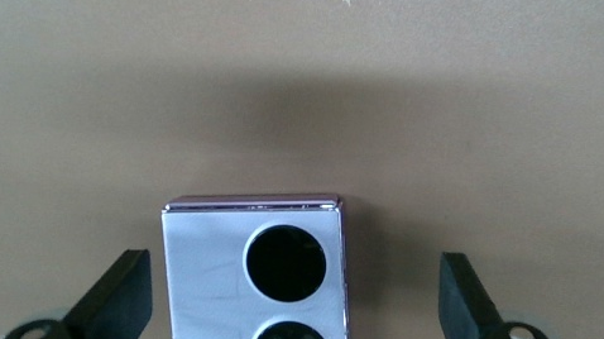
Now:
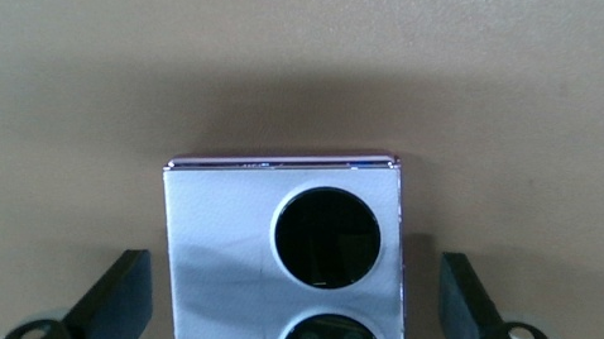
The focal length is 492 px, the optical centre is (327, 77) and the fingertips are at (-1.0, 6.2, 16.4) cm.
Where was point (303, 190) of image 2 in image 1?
[267, 227]
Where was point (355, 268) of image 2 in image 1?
[308, 286]
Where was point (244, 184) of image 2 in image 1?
[222, 222]
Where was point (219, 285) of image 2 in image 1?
[205, 299]
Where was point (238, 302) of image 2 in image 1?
[220, 313]
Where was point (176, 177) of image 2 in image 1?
[171, 218]
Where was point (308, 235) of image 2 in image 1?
[272, 260]
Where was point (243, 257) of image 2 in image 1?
[223, 278]
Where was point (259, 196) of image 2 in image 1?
[234, 232]
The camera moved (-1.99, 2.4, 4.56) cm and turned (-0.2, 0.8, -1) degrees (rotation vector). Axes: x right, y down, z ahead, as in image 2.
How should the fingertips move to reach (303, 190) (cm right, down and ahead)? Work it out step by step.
In image 1: (267, 227)
Lens distortion: small
With the camera's turn undone = (267, 227) rotated by (0.2, -0.8, 1) degrees = (257, 224)
Shift in x = 257 − 303 = -46 px
Pixels from centre = 257 − 327 = -70 px
Depth = (focal length × move right − pixels from centre × move ahead) ÷ shift = (492 × (-1.99) − (-70) × 4.56) ÷ (-46) = (-979.08 − (-319.2)) ÷ (-46) = -659.88 ÷ (-46) = 14.3 cm
Right of the camera = (x − centre x) × depth ÷ focal length = (303 − 327) × 14.3 ÷ 492 = -0.7 cm
Down from the camera = (y − centre y) × depth ÷ focal length = (190 − 77) × 14.3 ÷ 492 = 3.3 cm
From the fingertips = (right, down, depth) − fingertips = (-0.7, 3.3, 14.3) − (-1.0, 6.2, 16.4) = (0.3, -2.9, -2.1) cm
If I closed now, would that point be between the fingertips? no
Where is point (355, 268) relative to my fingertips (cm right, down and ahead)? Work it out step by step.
In image 1: (308, 286)
Lens distortion: small
With the camera's turn undone = (308, 286) rotated by (0.2, -0.8, 1) degrees = (298, 284)
Shift in x = 298 − 355 = -57 px
Pixels from centre = 298 − 327 = -29 px
Depth = (focal length × move right − pixels from centre × move ahead) ÷ shift = (492 × (-1.99) − (-29) × 4.56) ÷ (-57) = (-979.08 − (-132.24)) ÷ (-57) = -846.84 ÷ (-57) = 14.9 cm
Right of the camera = (x − centre x) × depth ÷ focal length = (355 − 327) × 14.9 ÷ 492 = 0.8 cm
Down from the camera = (y − centre y) × depth ÷ focal length = (268 − 77) × 14.9 ÷ 492 = 5.8 cm
From the fingertips = (right, down, depth) − fingertips = (0.8, 5.8, 14.9) − (-1.0, 6.2, 16.4) = (1.8, -0.4, -1.5) cm
If I closed now, would that point be between the fingertips? yes
